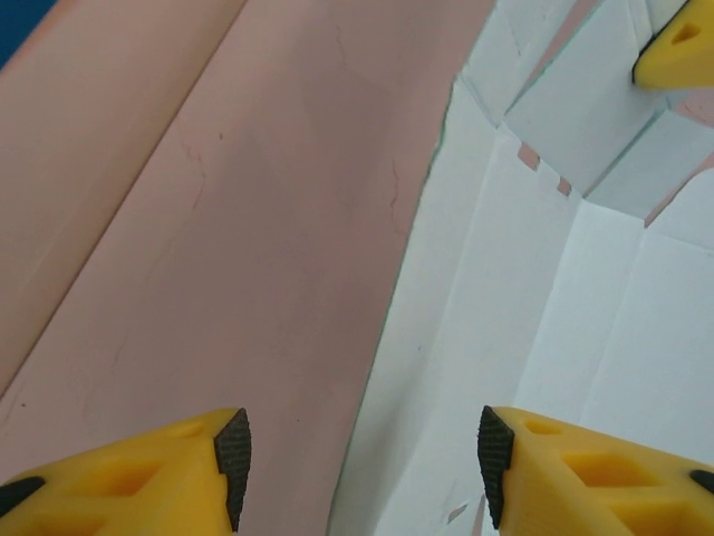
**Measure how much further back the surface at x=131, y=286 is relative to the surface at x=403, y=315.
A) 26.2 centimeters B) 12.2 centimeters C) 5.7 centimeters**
A)

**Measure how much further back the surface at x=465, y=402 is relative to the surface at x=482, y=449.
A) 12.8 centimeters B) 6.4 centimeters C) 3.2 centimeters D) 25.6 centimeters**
B)

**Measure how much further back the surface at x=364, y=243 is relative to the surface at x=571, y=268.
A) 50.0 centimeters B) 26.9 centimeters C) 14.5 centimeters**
C)

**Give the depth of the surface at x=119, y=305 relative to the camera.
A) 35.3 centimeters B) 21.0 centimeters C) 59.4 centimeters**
A)

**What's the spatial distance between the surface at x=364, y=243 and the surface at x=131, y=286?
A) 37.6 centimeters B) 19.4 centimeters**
B)

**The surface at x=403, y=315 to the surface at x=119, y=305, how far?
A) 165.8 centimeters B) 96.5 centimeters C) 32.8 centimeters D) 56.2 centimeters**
C)

